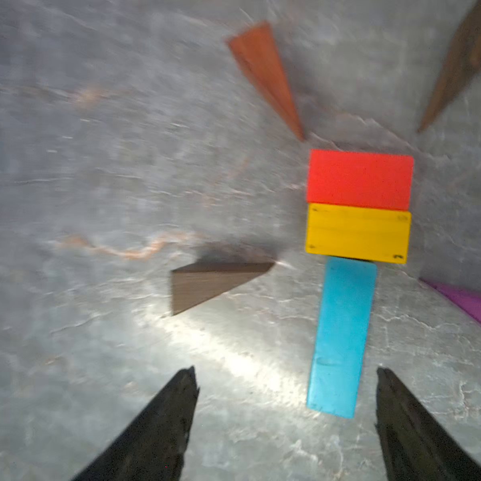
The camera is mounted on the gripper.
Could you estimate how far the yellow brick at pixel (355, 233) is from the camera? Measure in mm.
159 mm
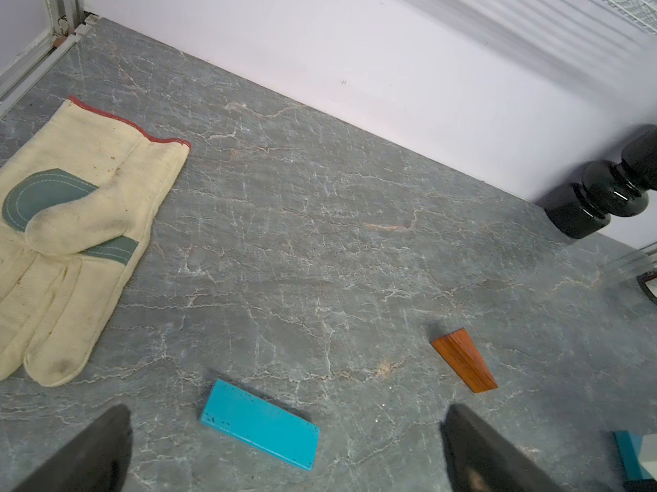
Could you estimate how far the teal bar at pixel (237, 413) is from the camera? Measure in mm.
238 mm
